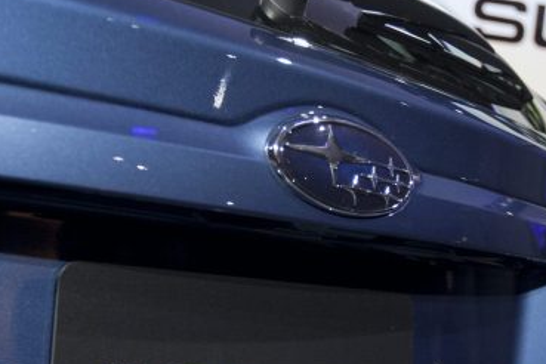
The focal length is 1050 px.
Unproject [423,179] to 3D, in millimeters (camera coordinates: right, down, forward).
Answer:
(121, -2, 833)

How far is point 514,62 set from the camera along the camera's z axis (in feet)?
21.4

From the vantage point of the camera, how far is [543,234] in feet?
3.17

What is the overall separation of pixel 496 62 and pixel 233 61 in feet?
1.75

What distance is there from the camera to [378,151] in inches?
31.4

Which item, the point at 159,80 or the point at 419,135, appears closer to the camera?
the point at 159,80

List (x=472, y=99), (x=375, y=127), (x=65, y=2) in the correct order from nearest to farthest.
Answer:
(x=65, y=2)
(x=375, y=127)
(x=472, y=99)

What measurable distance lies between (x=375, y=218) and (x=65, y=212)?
0.78 ft

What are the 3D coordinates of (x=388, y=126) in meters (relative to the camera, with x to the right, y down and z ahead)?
(0.09, -0.04, 0.82)

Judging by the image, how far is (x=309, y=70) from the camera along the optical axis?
0.78 metres

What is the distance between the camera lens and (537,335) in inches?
39.5

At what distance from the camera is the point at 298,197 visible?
741 millimetres

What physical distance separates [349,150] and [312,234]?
69 millimetres

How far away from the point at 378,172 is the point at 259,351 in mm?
161

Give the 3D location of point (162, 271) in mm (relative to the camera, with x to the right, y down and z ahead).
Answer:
(-76, 62, 720)

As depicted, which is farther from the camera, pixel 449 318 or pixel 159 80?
pixel 449 318

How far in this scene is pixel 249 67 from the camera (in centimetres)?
74

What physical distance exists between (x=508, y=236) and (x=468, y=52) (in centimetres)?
28

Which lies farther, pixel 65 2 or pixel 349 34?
pixel 349 34

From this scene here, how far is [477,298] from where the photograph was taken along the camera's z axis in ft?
3.06

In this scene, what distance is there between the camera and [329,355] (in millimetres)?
816

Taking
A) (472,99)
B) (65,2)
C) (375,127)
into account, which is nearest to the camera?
(65,2)

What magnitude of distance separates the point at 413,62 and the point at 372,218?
0.25 m
